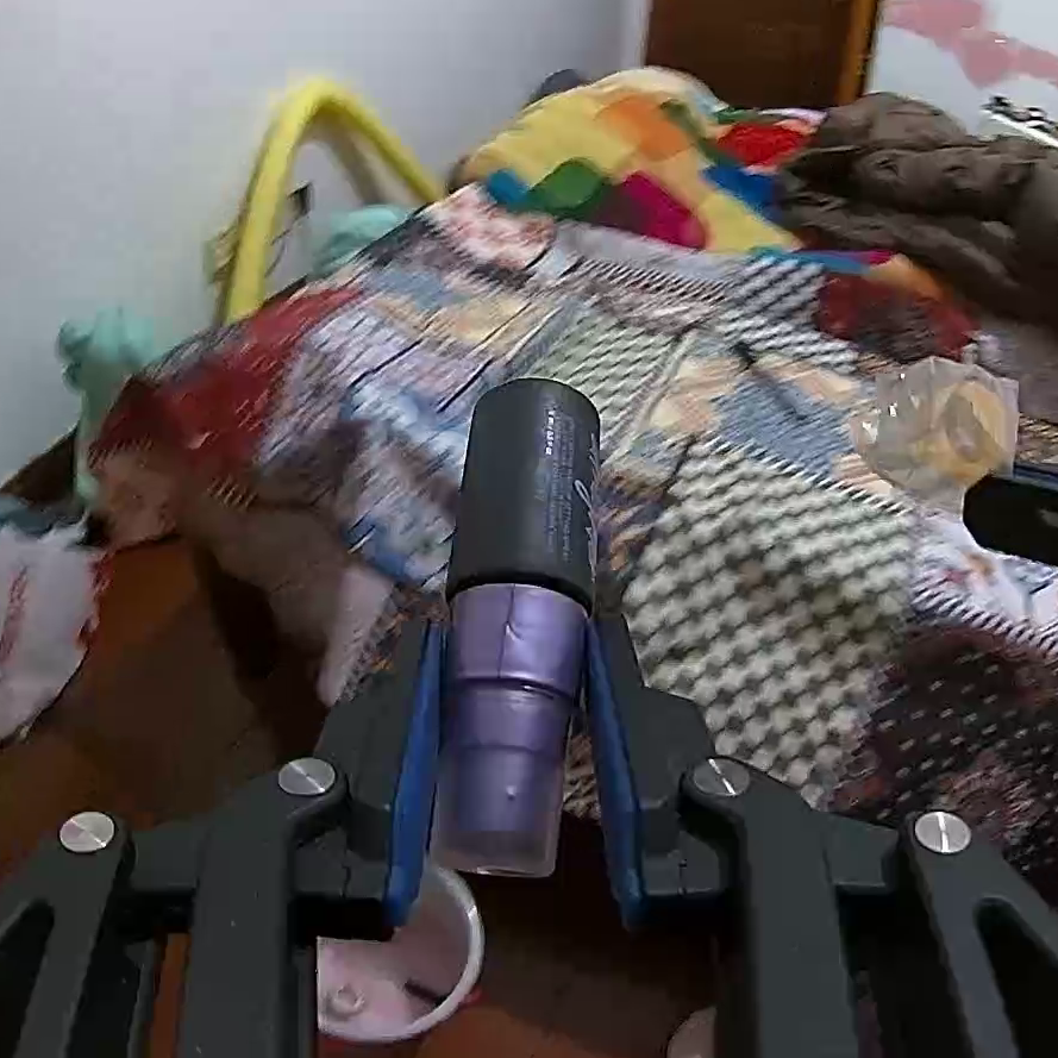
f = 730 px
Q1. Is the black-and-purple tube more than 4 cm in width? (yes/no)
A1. No.

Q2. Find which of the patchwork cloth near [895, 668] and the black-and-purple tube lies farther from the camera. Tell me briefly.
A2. The patchwork cloth, by depth.

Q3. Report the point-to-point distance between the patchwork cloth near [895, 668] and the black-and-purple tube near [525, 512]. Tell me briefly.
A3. It comes to 44.4 cm.

